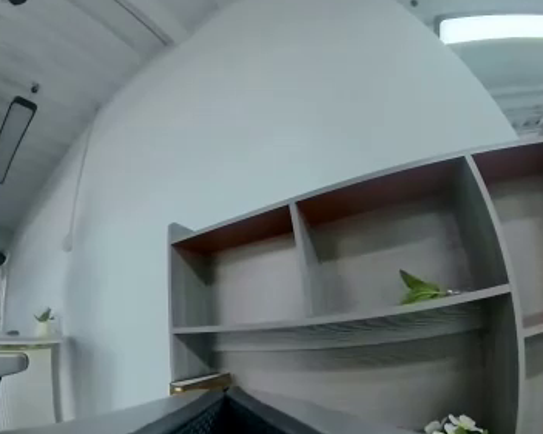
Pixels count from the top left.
Range to the surface at (246, 226)? Reply in plain English.
The z-distance from the camera to the surface at (246, 226) is 50.0cm.

which is deeper the surface at (71, 351) or the surface at (110, 153)
Reply in plain English.
Ranking the surface at (71, 351) and the surface at (110, 153) by depth, the farther comes out as the surface at (110, 153).

The surface at (187, 300) is how far from the surface at (246, 226)? Reply in plain English.
distance from the surface at (246, 226) to the surface at (187, 300) is roughly 23.1cm

So how far away from us is the surface at (187, 300) in this picture? Reply in plain English.
The surface at (187, 300) is at a depth of 51.0cm.

which one is more distant the surface at (222, 68) or the surface at (53, 257)
Reply in plain English.
Of the surface at (222, 68) and the surface at (53, 257), the more distant from the viewpoint is the surface at (53, 257).

How far apart, point to point, are the surface at (53, 257) and the surface at (380, 257)? Reply in plain English.
The segment joining the surface at (53, 257) and the surface at (380, 257) has a length of 187.9cm.

depth from camera for the surface at (380, 257)
Reply in plain English.
The camera is separated from the surface at (380, 257) by 46.7cm.

